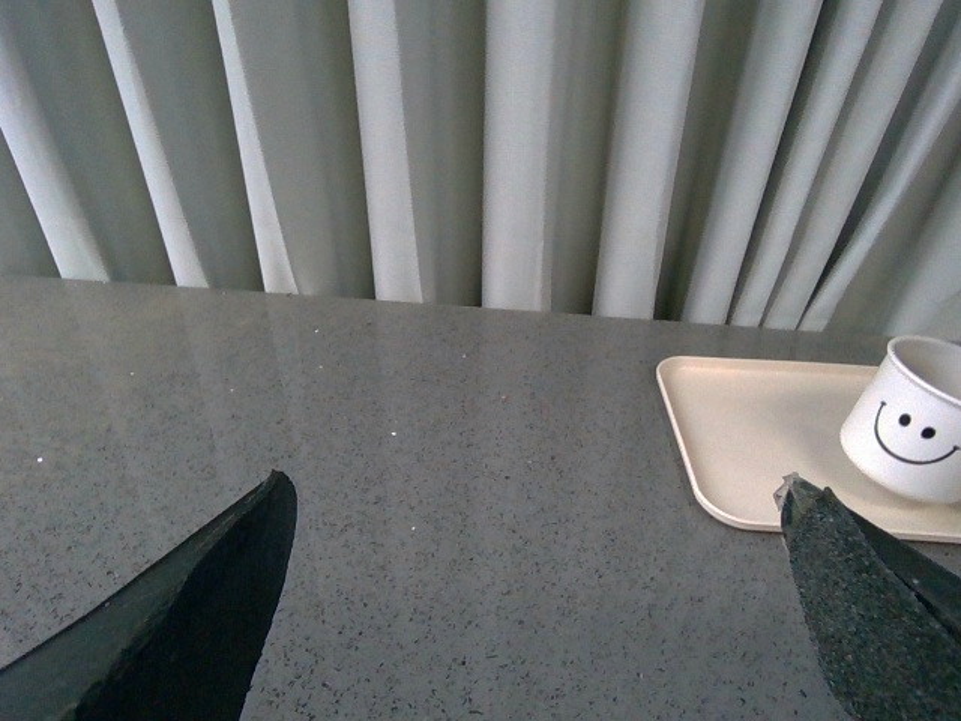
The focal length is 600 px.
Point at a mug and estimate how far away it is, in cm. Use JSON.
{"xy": [898, 389], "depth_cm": 39.9}
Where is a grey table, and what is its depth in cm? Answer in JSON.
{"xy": [451, 422], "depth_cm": 51.2}
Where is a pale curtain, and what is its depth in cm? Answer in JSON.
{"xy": [497, 149], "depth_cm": 60.4}
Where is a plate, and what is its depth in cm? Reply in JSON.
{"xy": [736, 437], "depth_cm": 50.3}
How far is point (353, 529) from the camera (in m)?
0.41
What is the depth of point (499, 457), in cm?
47.4
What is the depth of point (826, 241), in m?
0.61
